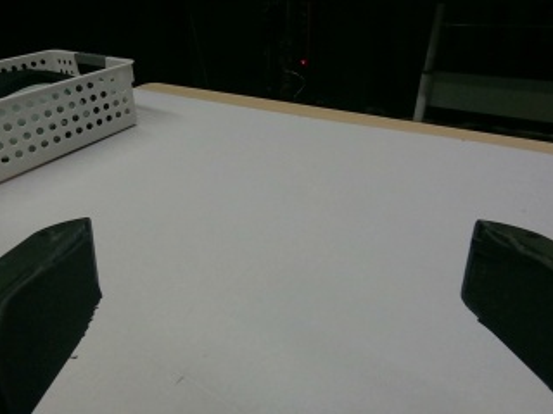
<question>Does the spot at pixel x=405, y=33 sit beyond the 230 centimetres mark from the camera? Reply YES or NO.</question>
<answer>NO</answer>
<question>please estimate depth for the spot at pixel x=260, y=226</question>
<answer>Looks like 30.2 centimetres.</answer>
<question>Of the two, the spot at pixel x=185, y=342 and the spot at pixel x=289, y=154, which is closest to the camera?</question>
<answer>The spot at pixel x=185, y=342, by the look of it.</answer>
